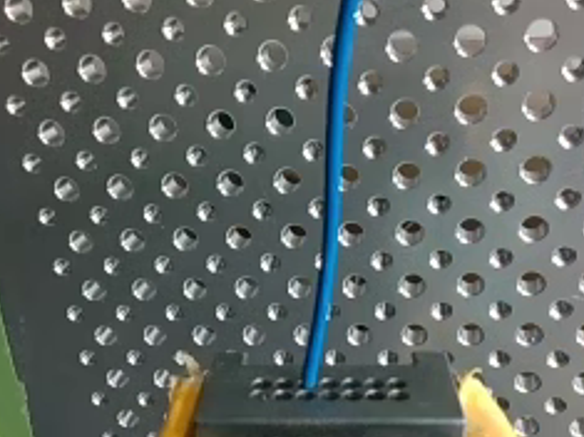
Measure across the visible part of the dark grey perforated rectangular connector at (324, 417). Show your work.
Physical size ≈ 4.1 cm
Endpoints: (197, 417), (463, 417)
Size in pixels = 463 - 197 = 266 px
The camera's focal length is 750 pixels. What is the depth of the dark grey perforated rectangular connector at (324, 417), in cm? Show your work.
Distance from the camera = focal length × physical size / size in pixels = 750 × 4.1 / 266 = 11.6 cm
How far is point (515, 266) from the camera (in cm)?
25.3
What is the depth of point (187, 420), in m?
0.121
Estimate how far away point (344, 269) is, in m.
0.263
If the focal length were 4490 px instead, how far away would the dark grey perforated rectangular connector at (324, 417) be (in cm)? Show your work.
Distance from the camera = focal length × physical size / size in pixels = 4490 × 4.1 / 266 = 69.2 cm
